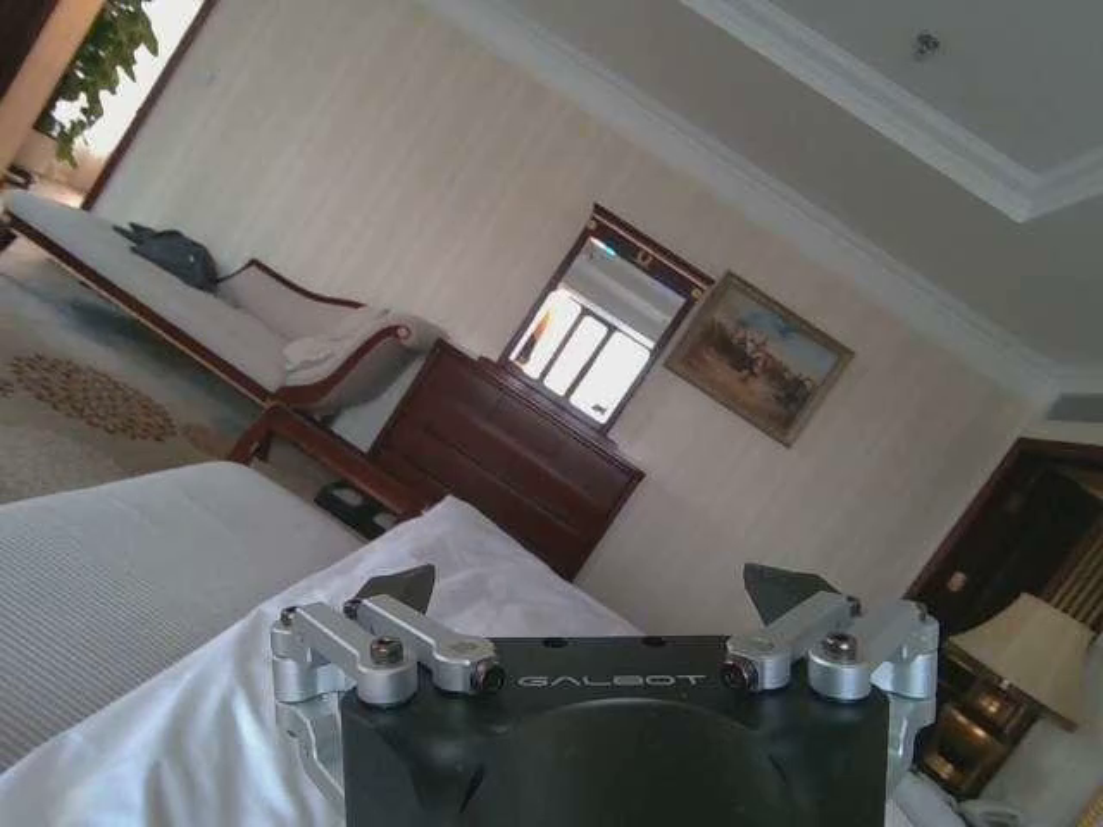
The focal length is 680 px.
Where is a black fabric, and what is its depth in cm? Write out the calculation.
Location: (178, 254)
Endpoints: (130, 225), (215, 277)
Size in the image = √((215 - 130)² + (277 - 225)²) = 100 px
True size ≈ 50.3 cm
Distance from the camera = focal length · true size / size in the image = 680 · 50.3 / 100 = 342.0 cm
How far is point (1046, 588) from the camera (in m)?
2.755
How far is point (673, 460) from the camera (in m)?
3.628
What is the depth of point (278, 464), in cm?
304.2
